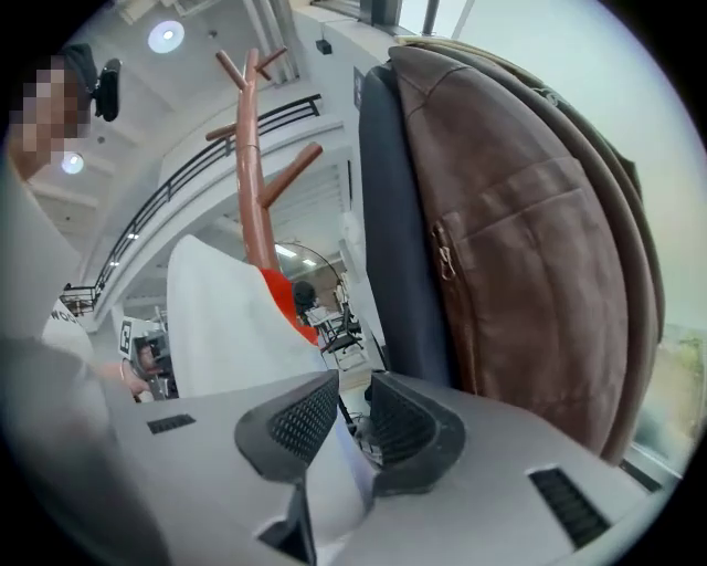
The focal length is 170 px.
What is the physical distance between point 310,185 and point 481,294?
2.800 metres

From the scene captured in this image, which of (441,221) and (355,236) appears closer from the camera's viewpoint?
(441,221)

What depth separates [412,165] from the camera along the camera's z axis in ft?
0.442

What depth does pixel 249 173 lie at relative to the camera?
154mm

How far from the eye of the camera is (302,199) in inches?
100.94

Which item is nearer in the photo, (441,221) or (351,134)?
(441,221)

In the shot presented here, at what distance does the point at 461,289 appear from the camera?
114 mm

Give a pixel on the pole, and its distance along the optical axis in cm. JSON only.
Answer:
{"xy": [255, 187], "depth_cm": 15.7}

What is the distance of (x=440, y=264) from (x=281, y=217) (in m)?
3.304

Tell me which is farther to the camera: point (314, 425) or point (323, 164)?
point (323, 164)

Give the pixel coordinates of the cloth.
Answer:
(330, 474)

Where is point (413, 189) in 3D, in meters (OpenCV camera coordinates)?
(0.054, -0.087, 0.132)

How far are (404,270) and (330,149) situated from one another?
1880 millimetres

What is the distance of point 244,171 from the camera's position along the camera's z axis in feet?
0.501

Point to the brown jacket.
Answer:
[531,255]

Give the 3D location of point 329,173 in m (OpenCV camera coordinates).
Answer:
(-0.356, -1.667, 2.159)

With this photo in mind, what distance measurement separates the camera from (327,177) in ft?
7.367

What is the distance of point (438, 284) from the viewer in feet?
0.444

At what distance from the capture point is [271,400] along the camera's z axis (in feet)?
0.202

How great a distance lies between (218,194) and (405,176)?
2269 millimetres
